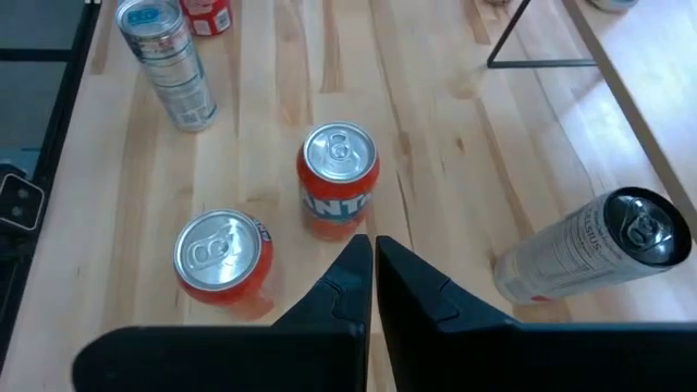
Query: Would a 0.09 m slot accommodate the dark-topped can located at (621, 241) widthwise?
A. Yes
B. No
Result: A
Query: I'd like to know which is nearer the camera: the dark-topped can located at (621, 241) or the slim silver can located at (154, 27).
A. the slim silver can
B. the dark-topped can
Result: B
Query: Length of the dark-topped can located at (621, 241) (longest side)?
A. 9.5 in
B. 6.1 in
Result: B
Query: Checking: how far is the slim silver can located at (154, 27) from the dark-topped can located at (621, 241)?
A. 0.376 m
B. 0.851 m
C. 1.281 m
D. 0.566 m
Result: A
